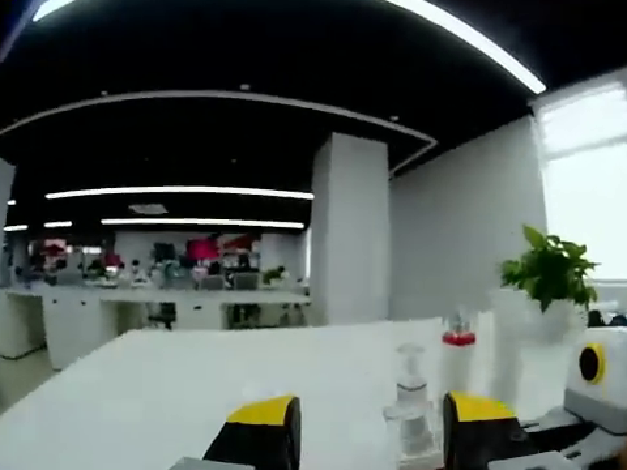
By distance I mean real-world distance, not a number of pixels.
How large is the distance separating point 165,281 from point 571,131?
567.7 cm

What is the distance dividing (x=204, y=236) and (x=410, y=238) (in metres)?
3.490

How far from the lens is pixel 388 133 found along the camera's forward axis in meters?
2.992

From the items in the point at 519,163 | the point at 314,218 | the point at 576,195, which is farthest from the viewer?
the point at 314,218

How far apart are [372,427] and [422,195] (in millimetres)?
3238

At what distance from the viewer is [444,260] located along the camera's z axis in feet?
9.006

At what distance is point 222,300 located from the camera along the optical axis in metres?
2.259

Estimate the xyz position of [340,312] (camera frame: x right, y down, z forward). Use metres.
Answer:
(0.266, 0.796, 2.762)

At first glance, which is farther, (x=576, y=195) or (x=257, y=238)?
(x=257, y=238)

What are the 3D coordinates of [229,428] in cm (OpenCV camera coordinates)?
(-3.0, 5.9, 6.9)

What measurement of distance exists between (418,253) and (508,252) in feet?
4.040

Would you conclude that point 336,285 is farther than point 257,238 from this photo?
No

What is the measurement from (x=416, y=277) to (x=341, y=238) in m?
1.076

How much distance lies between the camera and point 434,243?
2.920 metres

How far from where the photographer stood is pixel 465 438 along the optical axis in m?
0.056

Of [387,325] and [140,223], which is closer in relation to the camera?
[387,325]

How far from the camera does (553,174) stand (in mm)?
1645

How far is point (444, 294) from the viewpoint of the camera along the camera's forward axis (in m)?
2.671

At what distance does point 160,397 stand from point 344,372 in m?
0.369

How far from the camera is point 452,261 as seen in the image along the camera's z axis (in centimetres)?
262.8

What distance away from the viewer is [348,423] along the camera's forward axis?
308 mm

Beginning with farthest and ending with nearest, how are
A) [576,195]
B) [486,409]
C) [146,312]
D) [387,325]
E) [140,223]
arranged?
[140,223]
[146,312]
[576,195]
[387,325]
[486,409]

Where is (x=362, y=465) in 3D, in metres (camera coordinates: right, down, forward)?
(0.040, 0.238, 0.212)
